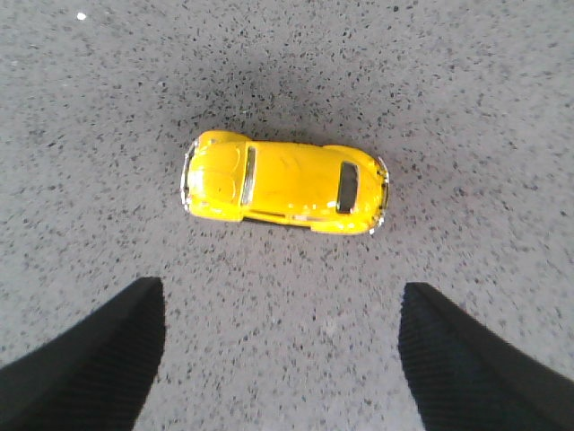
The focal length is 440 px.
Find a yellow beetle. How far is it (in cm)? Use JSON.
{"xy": [329, 189], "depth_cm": 22.0}
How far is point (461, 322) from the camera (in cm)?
9.1
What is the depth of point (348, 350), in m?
0.245
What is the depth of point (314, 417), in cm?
24.3
